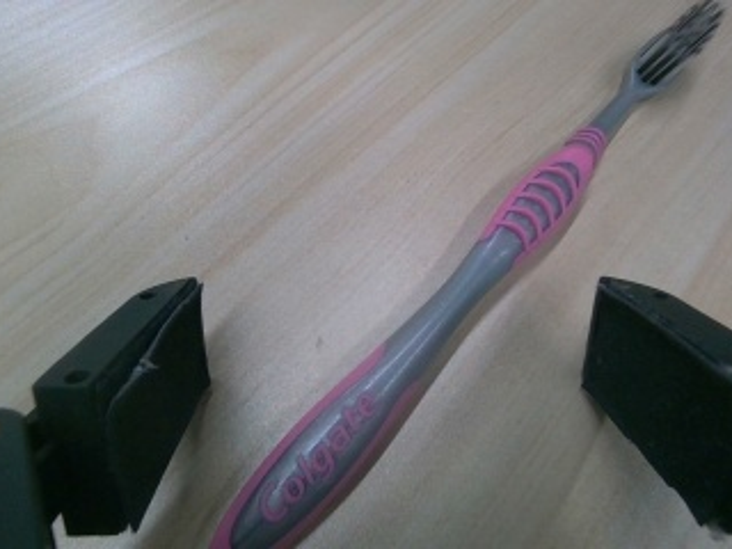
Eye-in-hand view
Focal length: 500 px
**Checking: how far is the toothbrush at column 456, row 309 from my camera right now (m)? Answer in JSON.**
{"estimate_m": 0.101}

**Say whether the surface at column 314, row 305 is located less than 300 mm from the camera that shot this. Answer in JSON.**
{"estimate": true}

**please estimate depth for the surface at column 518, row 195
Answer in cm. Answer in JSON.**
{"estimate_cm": 11.4}

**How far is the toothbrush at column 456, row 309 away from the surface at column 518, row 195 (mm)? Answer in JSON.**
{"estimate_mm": 33}

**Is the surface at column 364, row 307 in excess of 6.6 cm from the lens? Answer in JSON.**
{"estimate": true}

